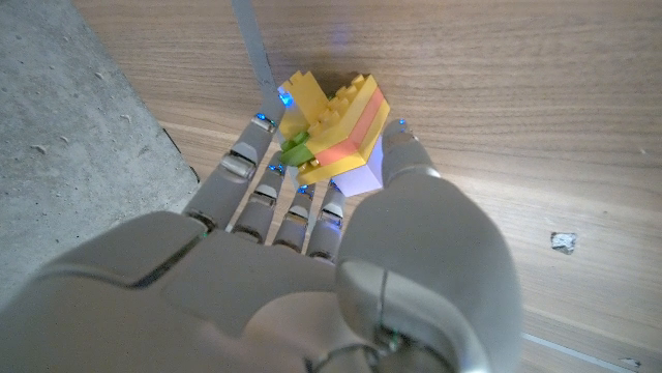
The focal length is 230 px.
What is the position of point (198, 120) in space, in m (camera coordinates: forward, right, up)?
(0.290, -0.163, 0.084)

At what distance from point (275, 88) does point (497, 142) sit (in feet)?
0.597

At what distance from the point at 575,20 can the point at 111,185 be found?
453 millimetres

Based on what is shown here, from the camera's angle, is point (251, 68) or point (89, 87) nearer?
point (251, 68)

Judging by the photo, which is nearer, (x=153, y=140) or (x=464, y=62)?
(x=464, y=62)

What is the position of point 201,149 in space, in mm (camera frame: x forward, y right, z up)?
(336, -184, 57)

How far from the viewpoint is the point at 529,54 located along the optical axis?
12.5 cm

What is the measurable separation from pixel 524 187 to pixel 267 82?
0.746 ft

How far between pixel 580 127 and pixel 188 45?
1.003 feet

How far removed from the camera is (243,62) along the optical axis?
203mm

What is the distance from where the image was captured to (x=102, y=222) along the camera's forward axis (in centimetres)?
30.3

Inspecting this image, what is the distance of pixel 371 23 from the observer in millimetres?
144

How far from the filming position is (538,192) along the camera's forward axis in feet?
0.579

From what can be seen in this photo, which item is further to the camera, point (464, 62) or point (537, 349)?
point (537, 349)

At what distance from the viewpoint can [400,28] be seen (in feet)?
0.460

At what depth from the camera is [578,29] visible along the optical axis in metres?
0.112

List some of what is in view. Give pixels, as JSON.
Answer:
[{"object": "legos", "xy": [333, 131]}]

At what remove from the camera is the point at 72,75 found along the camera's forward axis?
24.9cm
